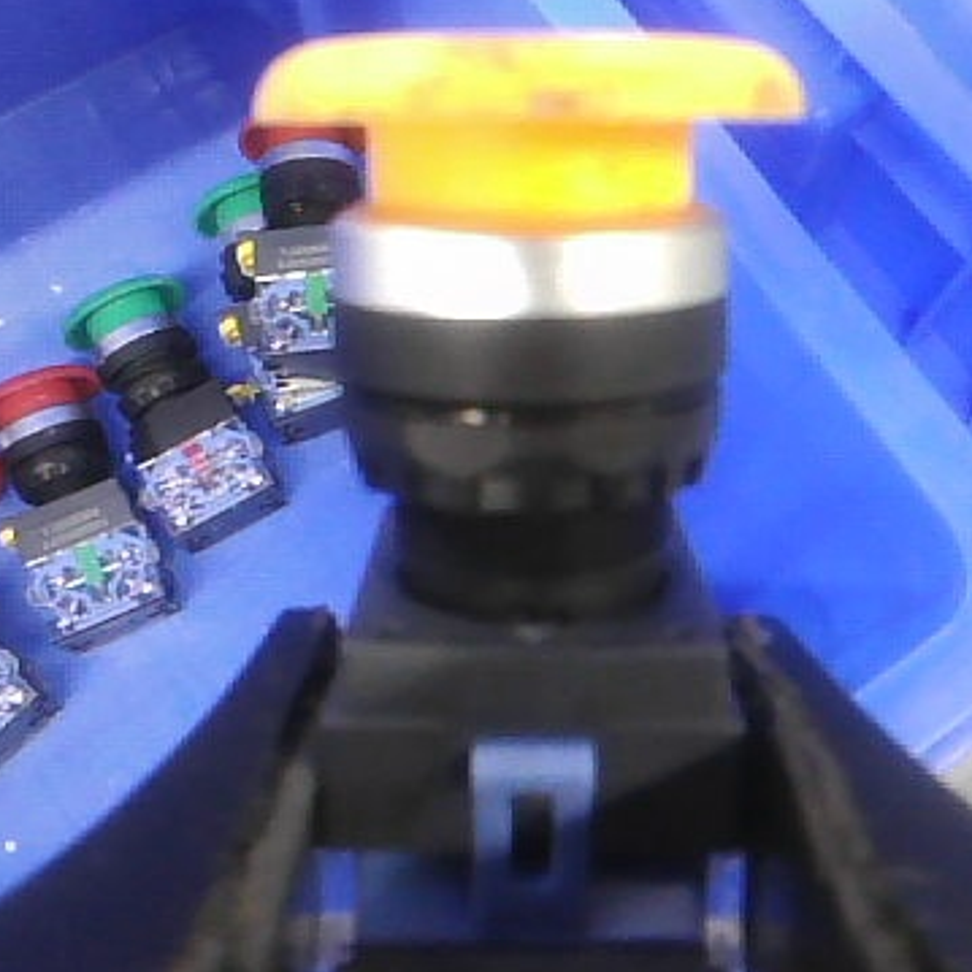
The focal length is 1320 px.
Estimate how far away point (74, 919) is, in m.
0.06
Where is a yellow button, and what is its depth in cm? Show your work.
Position in the image: (499, 131)
Endpoints: (529, 33), (529, 228)
Apparent span = 228 - 33 = 195 px
Actual span ≈ 1.2 cm
Distance = focal length * actual span / apparent span = 1320 * 1.2 / 195 = 8.1 cm
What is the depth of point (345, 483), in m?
0.41
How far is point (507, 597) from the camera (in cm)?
8.7
